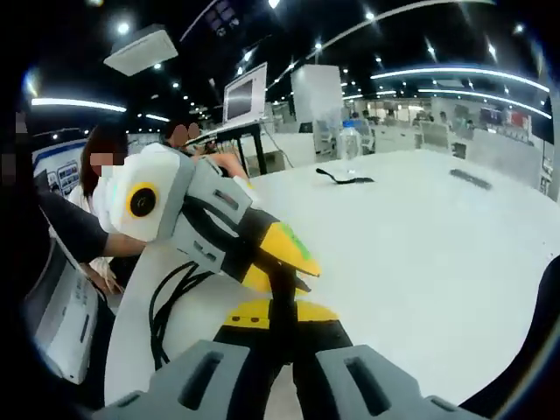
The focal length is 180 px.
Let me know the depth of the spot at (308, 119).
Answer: 437.4 cm
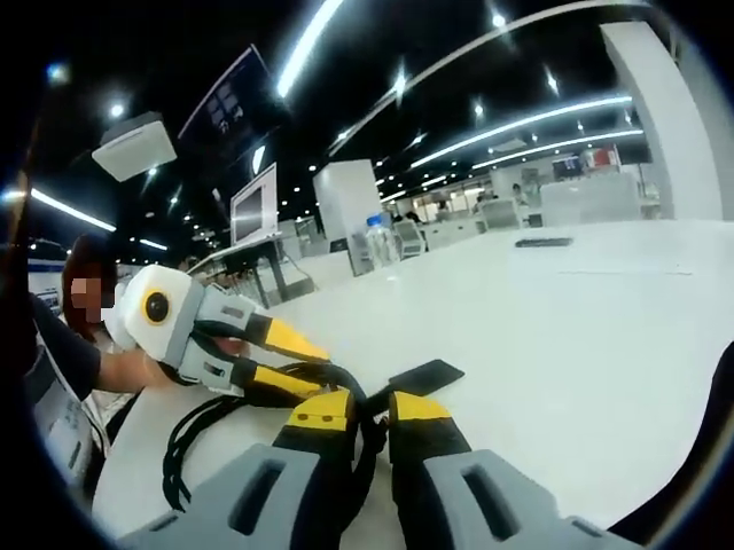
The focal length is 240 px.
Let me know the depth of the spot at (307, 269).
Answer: 202.3 cm
